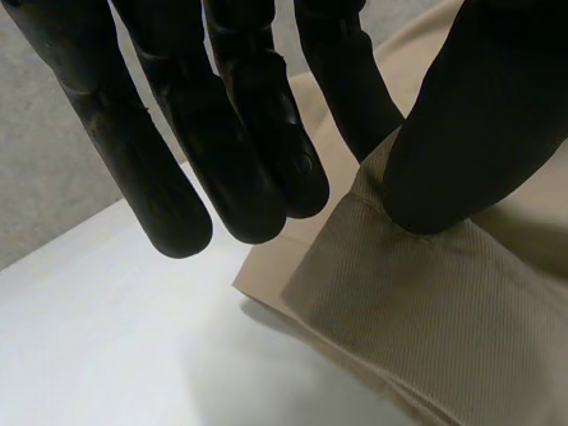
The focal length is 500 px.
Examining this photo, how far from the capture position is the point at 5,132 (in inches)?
24.53

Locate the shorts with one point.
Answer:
(502, 359)

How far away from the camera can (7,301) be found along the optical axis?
55.1 cm

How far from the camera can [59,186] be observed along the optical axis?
657mm

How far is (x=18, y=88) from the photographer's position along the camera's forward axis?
618mm

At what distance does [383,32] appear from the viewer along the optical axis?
75.7cm

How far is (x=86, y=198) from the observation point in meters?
0.671

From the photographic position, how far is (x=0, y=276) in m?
0.630

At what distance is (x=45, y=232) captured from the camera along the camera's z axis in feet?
2.176
